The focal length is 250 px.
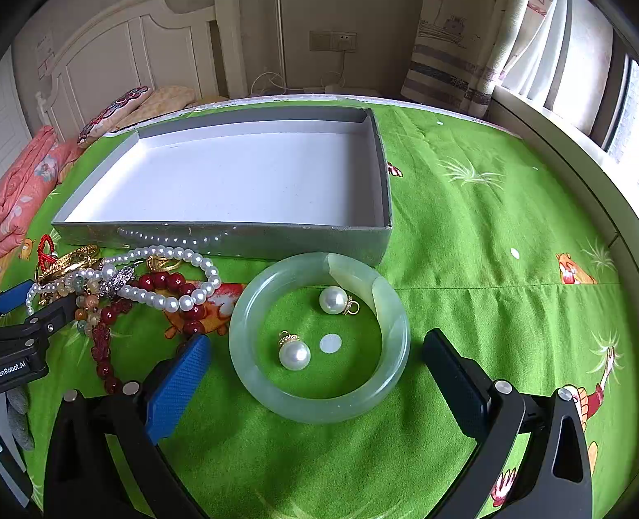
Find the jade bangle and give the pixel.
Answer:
[319,338]

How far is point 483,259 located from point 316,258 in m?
0.110

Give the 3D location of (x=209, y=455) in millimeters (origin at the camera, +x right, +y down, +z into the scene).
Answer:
(-49, 86, 79)

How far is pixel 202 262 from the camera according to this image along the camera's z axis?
0.135m

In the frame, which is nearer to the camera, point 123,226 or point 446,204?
point 123,226

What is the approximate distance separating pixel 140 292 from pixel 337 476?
0.428 ft

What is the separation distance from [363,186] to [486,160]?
0.175 metres

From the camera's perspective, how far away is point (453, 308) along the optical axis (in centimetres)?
12.1

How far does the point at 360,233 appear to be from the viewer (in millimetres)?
118

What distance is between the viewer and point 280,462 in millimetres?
79

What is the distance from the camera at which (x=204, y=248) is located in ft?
0.459

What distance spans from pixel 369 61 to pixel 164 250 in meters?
1.007

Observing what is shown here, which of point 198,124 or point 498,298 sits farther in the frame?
point 198,124

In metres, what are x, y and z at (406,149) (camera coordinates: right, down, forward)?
(0.086, -0.109, 0.223)

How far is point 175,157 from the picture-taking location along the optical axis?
22.3 centimetres

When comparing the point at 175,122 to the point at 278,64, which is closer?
the point at 175,122

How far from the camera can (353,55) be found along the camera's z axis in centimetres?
72.4

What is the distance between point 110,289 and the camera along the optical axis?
4.40 inches
